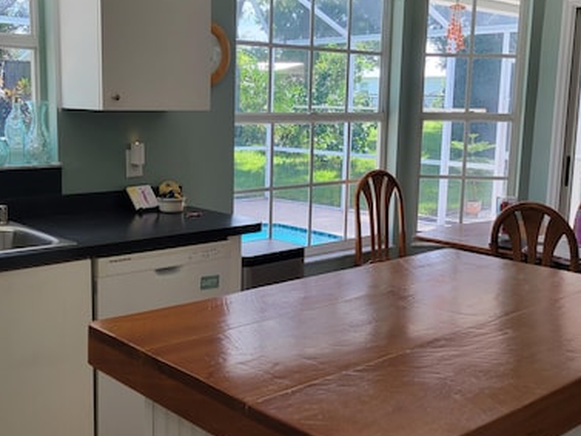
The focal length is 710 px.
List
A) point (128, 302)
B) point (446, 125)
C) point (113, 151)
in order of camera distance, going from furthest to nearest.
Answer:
point (446, 125) → point (113, 151) → point (128, 302)

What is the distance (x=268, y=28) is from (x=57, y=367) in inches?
90.0

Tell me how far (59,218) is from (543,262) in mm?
2006

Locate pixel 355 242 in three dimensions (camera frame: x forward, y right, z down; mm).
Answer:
(4246, 383, 147)

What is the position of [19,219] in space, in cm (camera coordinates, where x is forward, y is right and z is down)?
(279, -109, 1)

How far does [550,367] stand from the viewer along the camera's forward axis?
3.99 ft

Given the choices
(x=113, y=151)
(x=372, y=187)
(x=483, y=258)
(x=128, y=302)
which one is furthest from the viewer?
(x=372, y=187)

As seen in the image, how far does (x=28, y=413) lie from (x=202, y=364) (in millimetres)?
1408

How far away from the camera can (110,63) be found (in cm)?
272

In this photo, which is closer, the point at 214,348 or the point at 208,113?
the point at 214,348

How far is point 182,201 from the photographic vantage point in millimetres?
3166

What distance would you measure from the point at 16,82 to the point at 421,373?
2.35 metres

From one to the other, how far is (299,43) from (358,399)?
10.8ft

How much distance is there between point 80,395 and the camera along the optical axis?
96.5 inches

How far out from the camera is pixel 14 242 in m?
2.64

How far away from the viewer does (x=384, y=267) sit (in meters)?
1.95

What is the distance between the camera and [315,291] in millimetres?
1671

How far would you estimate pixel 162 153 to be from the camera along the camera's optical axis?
11.0 feet

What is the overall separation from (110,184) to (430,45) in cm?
255

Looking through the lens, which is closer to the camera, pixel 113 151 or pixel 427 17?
pixel 113 151

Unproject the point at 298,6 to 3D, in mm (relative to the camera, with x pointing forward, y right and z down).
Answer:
(4054, 42, -1212)

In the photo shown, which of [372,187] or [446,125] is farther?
[446,125]

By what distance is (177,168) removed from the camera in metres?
3.43
